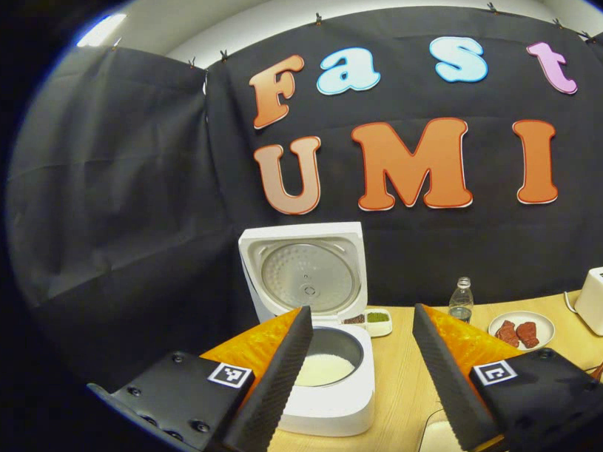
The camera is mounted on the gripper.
What's the distance from my viewpoint to the spot at (532, 169)? Roughly is fine.
Answer:
about 42 centimeters
Range to the spot at (177, 280)? Roughly is fine.
Answer:
about 84 centimeters
If you measured from the camera, how much farther would the spot at (189, 130) be than the spot at (332, 387)? Roughly is fine.
Answer:
about 71 centimeters
the spot at (208, 302) further than 200 centimeters from cam
Answer:
no
